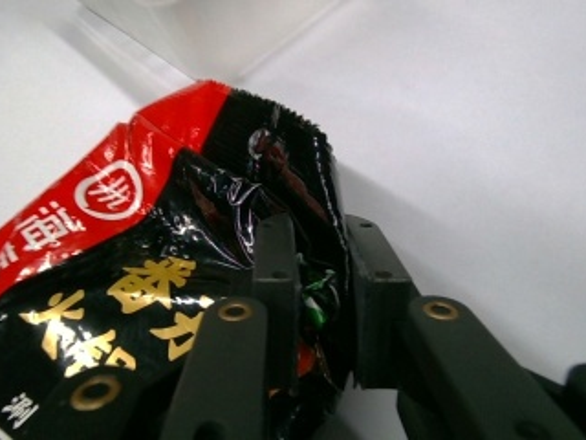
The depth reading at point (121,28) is 257 mm.
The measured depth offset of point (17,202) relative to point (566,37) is 31 mm.
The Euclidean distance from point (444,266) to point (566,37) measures 118 mm.
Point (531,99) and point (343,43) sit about 92 mm from each other.
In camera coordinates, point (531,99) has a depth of 154 mm.
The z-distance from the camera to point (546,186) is 133 mm.
